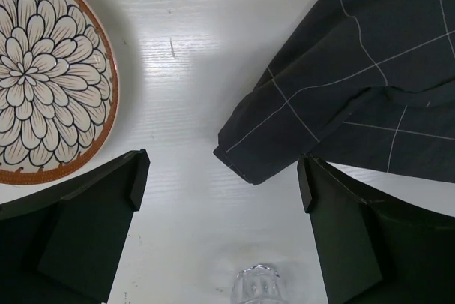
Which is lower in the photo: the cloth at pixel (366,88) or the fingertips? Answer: the fingertips
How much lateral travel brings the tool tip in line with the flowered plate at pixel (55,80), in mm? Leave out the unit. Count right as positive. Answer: -167
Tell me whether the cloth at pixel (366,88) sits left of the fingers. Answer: no
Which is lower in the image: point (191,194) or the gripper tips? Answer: point (191,194)
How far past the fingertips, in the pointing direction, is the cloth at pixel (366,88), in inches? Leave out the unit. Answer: 5.3
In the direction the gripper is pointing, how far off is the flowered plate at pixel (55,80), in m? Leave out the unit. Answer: 0.131
